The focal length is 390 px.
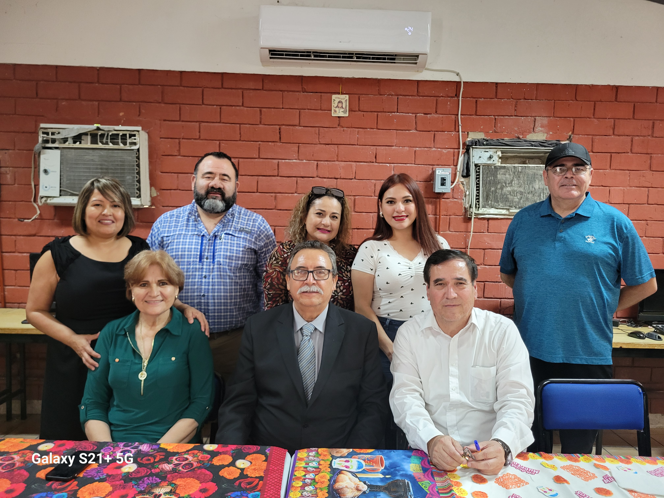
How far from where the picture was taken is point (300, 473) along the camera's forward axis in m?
1.09

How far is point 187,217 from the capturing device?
232 centimetres

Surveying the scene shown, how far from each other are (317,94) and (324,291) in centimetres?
201

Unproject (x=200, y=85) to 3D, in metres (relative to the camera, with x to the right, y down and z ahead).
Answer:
(-1.03, -1.29, 3.05)

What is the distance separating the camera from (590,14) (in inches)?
121

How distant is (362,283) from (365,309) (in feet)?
0.47

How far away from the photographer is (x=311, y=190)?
275 cm

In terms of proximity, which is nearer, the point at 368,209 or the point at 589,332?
the point at 589,332

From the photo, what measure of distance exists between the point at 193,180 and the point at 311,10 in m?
1.54

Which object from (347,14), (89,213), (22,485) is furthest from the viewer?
(347,14)

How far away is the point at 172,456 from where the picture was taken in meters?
1.16

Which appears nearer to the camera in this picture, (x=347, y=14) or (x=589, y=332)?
(x=589, y=332)

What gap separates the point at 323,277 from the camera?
1.65 m

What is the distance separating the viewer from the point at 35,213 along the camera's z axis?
3.11m

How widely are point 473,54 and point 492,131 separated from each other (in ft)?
2.03

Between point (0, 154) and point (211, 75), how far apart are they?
1778mm

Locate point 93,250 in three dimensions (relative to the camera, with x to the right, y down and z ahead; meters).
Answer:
(-1.21, 0.01, 1.96)

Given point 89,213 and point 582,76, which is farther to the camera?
point 582,76

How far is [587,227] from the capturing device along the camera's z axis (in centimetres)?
200

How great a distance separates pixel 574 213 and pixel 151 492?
215cm

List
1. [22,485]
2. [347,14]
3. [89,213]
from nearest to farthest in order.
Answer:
[22,485] < [89,213] < [347,14]

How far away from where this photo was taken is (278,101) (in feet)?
10.1

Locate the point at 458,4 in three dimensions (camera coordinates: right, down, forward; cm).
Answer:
(99, -191, 303)
